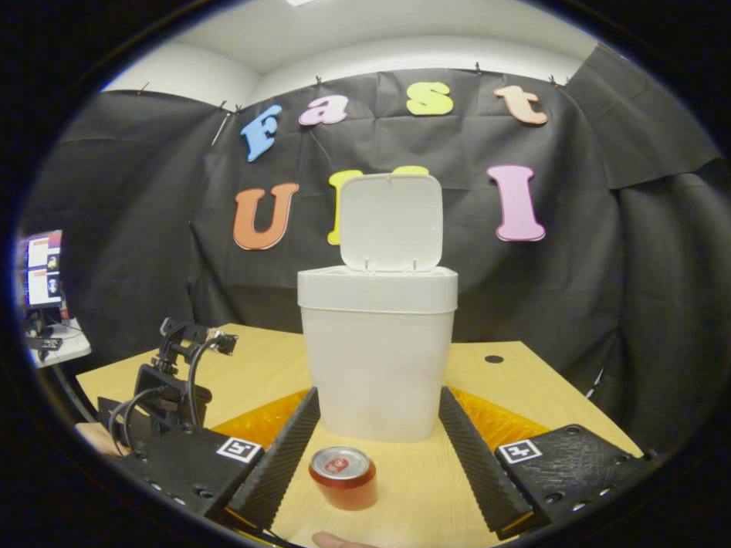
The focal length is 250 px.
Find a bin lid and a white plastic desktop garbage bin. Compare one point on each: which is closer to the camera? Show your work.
Bin lid: pixel (390, 201), depth: about 42.4 cm
White plastic desktop garbage bin: pixel (379, 300), depth: about 26.9 cm
Comparison: 26.9 < 42.4
Closer: white plastic desktop garbage bin
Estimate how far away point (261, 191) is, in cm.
86.7
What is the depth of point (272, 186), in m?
0.86
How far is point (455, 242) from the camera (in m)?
0.73
